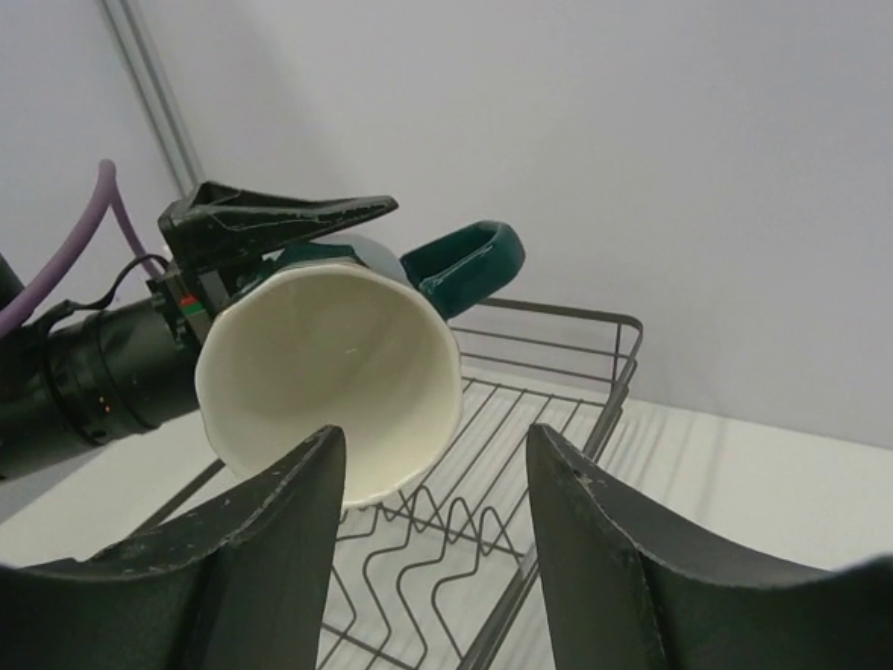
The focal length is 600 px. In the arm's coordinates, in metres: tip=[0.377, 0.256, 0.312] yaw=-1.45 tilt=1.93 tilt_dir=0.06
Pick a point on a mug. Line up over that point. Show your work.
Mug: pixel (337, 338)
Spot straight below the gripper: below the image
Error right in the image: about -0.036 m
Error up in the image: about 0.064 m
Image right, in the arm's axes = (cos(yaw), sin(yaw)) = (cos(-1.45), sin(-1.45)) = (0.121, -0.993)
Image up, in the arm's axes = (-sin(yaw), cos(yaw)) = (0.993, 0.121)
Move = error right * image right + error up * image up = -0.036 * (0.121, -0.993) + 0.064 * (0.993, 0.121) = (0.059, 0.043) m
Goal = tip + move = (0.377, 0.256) + (0.059, 0.043) = (0.436, 0.299) m
Distance to move = sqrt(0.059^2 + 0.043^2) = 0.073 m
Lined up before moving (within 0.02 m)? 0.073 >= 0.02, so no
